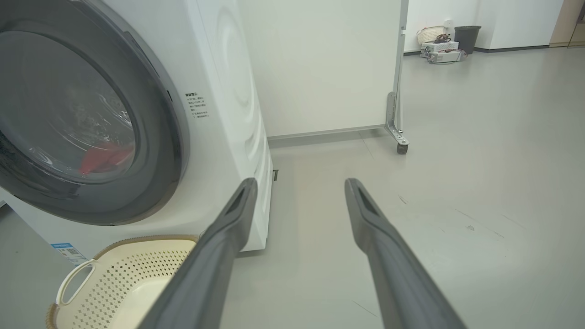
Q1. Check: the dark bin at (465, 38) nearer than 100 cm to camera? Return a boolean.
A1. false

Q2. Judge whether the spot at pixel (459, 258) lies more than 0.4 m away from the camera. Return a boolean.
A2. true

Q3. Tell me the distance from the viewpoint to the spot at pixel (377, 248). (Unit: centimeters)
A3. ~7.4 cm

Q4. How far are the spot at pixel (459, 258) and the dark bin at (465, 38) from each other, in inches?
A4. ~97.2 in

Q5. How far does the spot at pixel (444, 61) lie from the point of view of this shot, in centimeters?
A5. ~202.2 cm

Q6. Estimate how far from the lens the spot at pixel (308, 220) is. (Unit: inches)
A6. ~26.0 in

